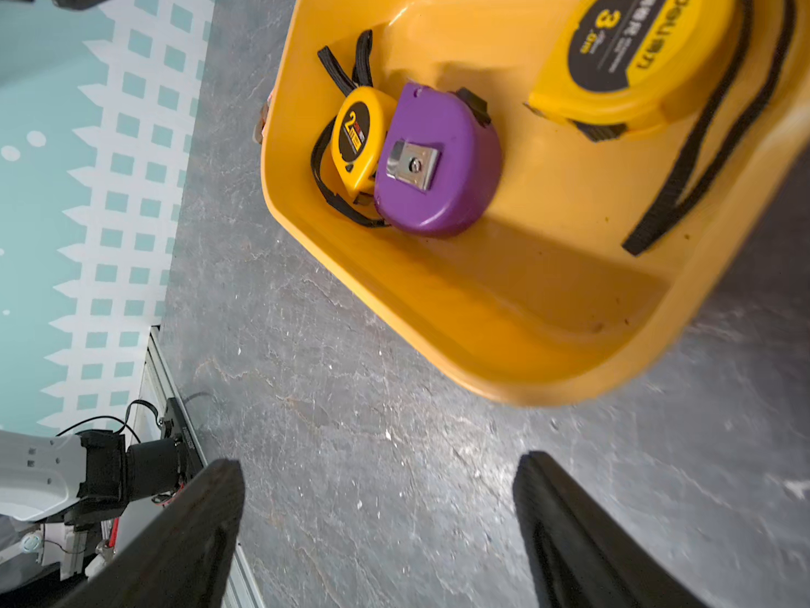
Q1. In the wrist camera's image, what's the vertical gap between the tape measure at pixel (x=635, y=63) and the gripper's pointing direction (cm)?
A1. 9.2 cm up relative to the gripper axis.

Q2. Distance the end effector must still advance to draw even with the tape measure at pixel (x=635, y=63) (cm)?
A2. About 8.0 cm along the axis.

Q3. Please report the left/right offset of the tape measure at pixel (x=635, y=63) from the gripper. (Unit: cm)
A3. 8.7 cm to the right, approximately.

